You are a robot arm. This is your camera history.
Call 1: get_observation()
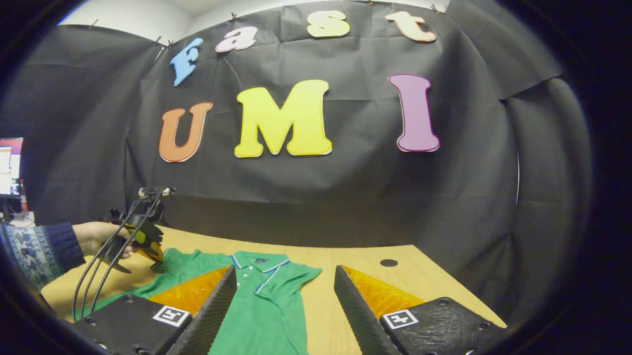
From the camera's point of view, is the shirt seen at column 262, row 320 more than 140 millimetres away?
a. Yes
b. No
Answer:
a
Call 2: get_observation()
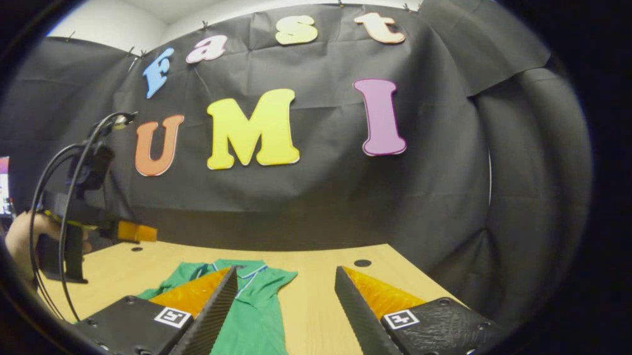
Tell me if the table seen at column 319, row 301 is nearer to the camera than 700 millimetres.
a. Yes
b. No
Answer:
a
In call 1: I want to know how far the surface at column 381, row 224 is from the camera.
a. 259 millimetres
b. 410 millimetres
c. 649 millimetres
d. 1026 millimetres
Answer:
c
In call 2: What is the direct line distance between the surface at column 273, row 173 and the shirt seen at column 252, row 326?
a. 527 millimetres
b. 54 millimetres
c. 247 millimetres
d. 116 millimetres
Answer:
a
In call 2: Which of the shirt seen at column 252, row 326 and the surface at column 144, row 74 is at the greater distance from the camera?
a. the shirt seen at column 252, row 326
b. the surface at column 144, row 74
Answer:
b
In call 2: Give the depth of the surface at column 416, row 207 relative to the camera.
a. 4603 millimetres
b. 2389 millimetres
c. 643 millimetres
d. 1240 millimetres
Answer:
c
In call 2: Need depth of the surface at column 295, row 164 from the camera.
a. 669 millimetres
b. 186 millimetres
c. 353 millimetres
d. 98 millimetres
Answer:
a
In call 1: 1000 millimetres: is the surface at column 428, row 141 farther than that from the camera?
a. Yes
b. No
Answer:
b
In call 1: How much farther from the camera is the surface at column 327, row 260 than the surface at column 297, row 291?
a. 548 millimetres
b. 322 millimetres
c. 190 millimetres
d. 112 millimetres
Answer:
c
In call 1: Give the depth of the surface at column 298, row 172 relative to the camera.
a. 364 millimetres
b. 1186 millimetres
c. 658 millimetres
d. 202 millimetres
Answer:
c
